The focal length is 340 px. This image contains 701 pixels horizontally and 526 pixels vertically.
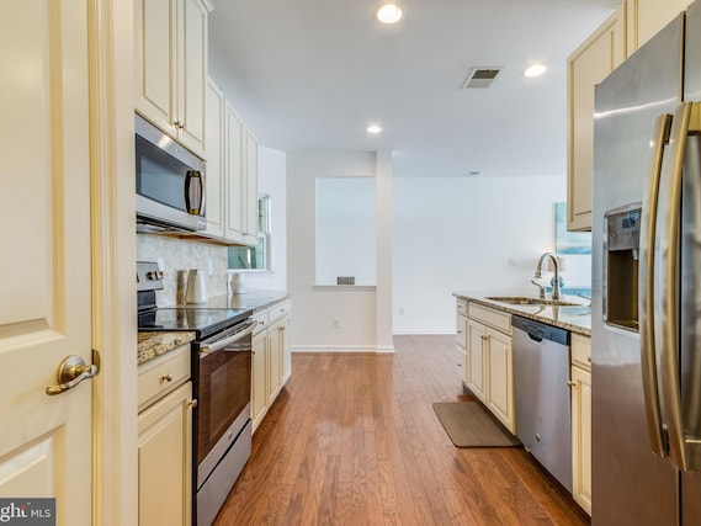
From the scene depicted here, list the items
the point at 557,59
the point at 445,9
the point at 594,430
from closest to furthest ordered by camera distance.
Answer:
the point at 594,430
the point at 445,9
the point at 557,59

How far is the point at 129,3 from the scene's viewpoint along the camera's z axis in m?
0.94

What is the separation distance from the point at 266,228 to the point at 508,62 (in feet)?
11.7

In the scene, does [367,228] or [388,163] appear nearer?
[388,163]

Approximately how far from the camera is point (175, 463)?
1253 millimetres

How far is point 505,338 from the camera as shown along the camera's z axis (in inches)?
87.4

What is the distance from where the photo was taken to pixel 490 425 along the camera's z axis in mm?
2421

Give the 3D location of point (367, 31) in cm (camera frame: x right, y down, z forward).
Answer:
(11, -146, 216)

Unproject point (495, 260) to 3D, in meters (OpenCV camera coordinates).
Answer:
(2.56, -0.04, 5.90)

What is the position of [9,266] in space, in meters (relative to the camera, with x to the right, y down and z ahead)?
(-0.61, 0.01, 0.64)

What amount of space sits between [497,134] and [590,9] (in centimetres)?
201

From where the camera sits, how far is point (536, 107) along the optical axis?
3182 millimetres

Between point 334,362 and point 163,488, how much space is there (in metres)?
3.01

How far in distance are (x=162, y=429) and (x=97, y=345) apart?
0.51 metres

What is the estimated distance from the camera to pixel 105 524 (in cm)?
84

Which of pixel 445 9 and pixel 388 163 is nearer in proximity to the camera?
pixel 445 9

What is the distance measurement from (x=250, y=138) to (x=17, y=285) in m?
2.75

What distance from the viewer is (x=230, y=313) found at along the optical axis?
72.5 inches

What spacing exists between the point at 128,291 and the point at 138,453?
497 millimetres

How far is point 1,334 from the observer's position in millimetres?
630

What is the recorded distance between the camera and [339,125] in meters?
3.67

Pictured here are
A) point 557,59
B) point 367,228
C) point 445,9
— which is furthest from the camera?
point 367,228
